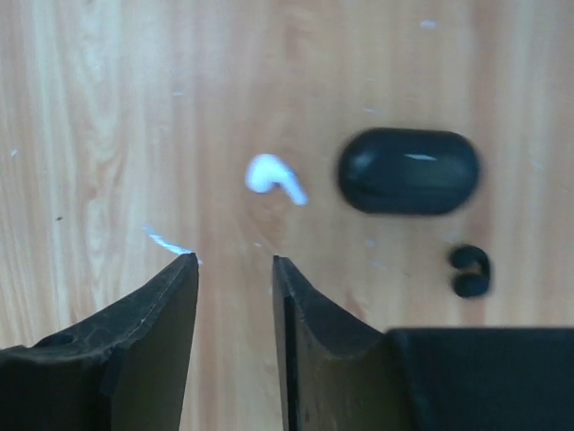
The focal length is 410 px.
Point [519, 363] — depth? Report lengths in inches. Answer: 1.4 inches.
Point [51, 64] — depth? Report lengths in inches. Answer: 7.0 inches.
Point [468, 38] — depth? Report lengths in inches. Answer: 7.9 inches.
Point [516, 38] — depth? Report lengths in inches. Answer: 8.0 inches.
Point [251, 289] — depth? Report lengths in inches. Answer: 8.1 inches.
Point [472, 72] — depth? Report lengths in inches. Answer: 8.0 inches.
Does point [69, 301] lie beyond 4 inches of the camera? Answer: Yes.
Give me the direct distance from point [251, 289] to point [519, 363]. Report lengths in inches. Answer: 7.0 inches.
